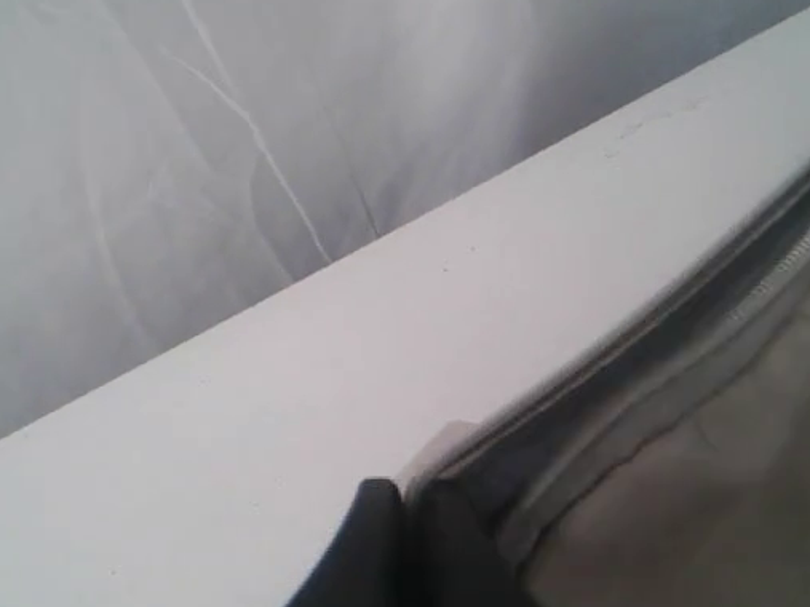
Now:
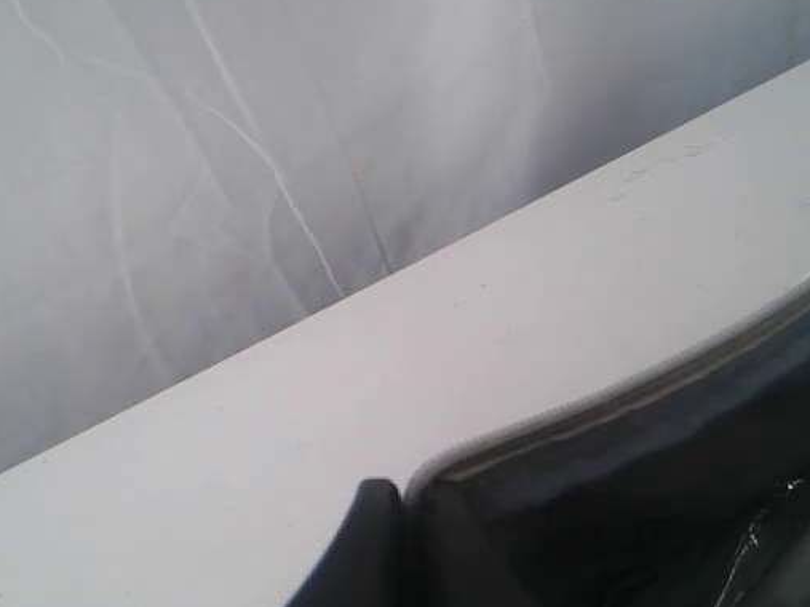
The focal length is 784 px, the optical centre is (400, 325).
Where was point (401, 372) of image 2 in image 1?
[390, 341]
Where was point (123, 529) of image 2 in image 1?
[108, 506]
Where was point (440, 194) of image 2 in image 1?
[427, 154]
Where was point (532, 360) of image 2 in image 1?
[525, 325]
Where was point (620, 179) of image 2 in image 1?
[614, 135]
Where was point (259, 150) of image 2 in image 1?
[238, 111]
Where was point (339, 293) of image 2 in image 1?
[326, 258]
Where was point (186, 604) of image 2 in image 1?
[172, 583]
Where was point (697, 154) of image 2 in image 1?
[693, 107]
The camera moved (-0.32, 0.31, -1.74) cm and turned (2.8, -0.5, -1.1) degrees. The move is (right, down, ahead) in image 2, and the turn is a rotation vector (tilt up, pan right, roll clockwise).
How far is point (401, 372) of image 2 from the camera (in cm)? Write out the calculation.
Same point in image 1: (390, 341)
Lens distortion: small
Without the rotation = (390, 341) rotated by (-2.8, 0.5, 1.1) degrees = (396, 379)
Disparity in y = 379 − 372 = 7 px, too small to triangulate
Estimated depth ≈ 54.5 cm
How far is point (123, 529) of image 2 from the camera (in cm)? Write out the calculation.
Same point in image 1: (108, 506)
Lens distortion: small
Without the rotation = (108, 506) rotated by (-2.8, 0.5, 1.1) degrees = (108, 541)
Disparity in x = 108 − 123 = -15 px
Pixels from centre = 108 − 400 = -292 px
Depth = (focal length × move right − pixels from centre × move ahead) ÷ disparity = (784 × (-0.32) − (-292) × (-1.74)) ÷ (-15) = (-250.88 − 508.08) ÷ (-15) = -758.96 ÷ (-15) = 50.6 cm
